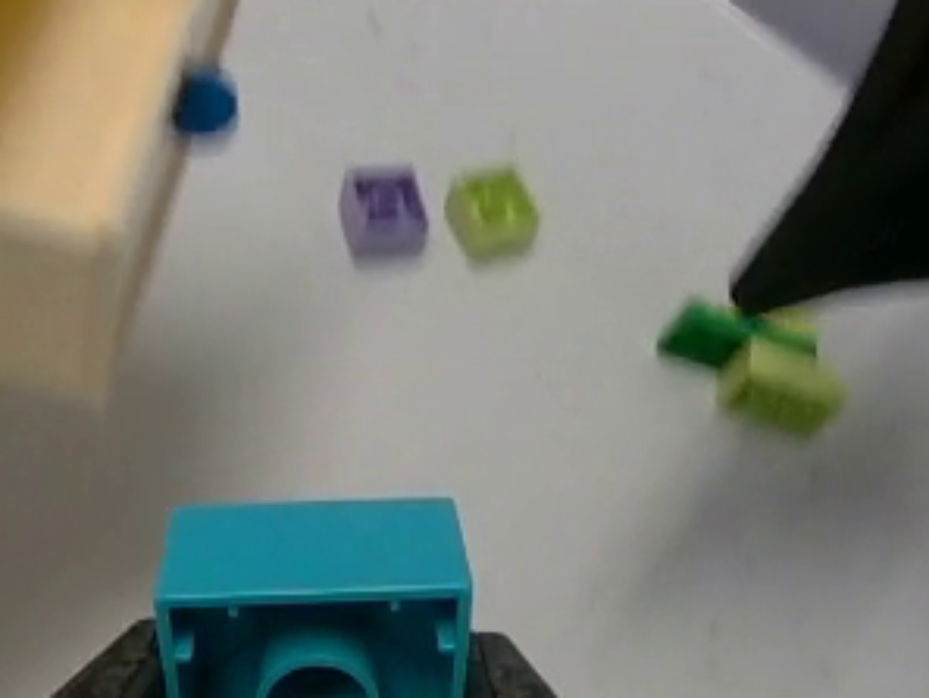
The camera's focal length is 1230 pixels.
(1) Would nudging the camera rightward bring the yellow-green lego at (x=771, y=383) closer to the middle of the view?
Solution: Yes.
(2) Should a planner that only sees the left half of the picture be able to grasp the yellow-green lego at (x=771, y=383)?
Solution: No.
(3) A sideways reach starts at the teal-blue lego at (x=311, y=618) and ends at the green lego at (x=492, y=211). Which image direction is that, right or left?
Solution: Right.
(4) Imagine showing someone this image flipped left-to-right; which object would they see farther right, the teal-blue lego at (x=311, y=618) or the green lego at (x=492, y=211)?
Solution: The teal-blue lego.
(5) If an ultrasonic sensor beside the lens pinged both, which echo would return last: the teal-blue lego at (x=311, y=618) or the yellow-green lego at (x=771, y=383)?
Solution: The yellow-green lego.
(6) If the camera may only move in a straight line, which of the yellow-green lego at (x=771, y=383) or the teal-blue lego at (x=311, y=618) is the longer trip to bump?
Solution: The yellow-green lego.
